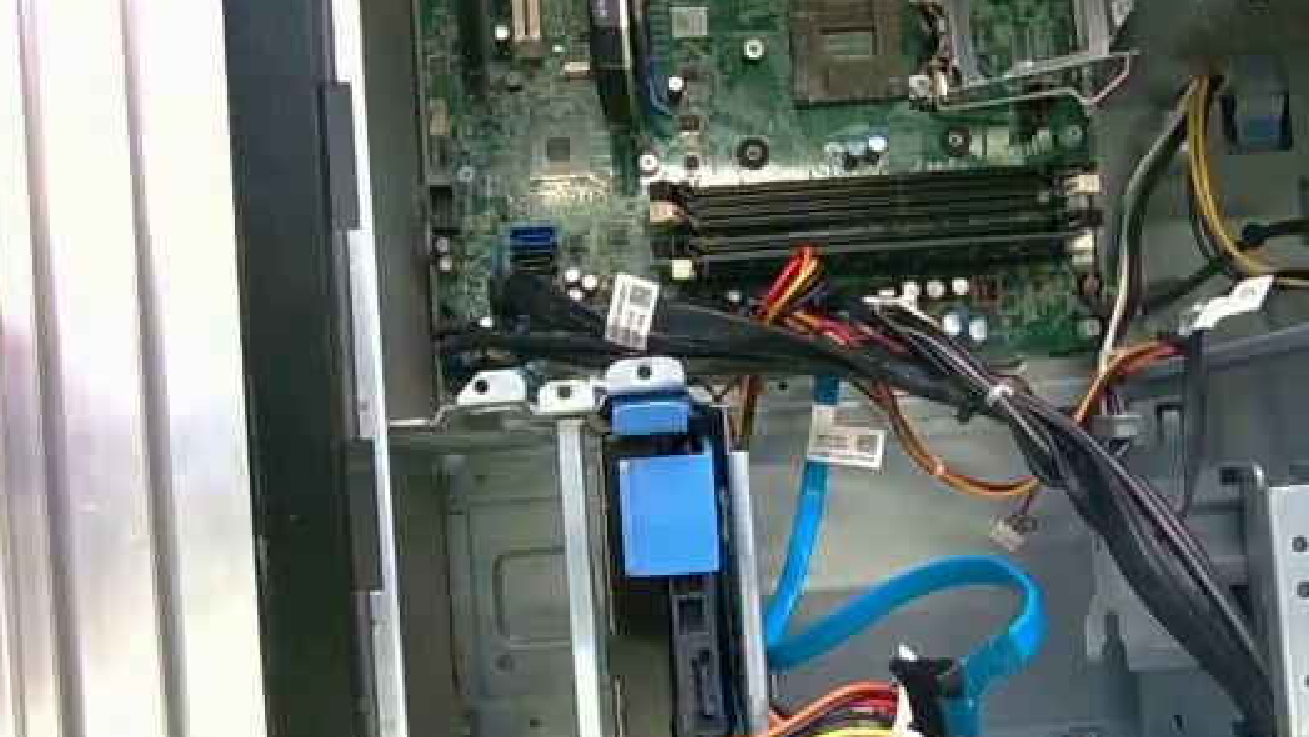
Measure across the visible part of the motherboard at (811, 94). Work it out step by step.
Real span ≈ 24.6 cm
Opposite edges: (423, 94), (1102, 94)
Span in the image = 1102 - 423 = 679 px
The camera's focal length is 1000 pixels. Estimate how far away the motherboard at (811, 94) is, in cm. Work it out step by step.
Depth = focal length · real span / span in the image = 1000 · 24.6 / 679 = 36.2 cm
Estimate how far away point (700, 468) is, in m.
0.220
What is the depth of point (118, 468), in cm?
37.7
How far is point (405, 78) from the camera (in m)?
0.349
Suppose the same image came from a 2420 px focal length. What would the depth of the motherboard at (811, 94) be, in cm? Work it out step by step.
Depth = focal length · real span / span in the image = 2420 · 24.6 / 679 = 87.7 cm
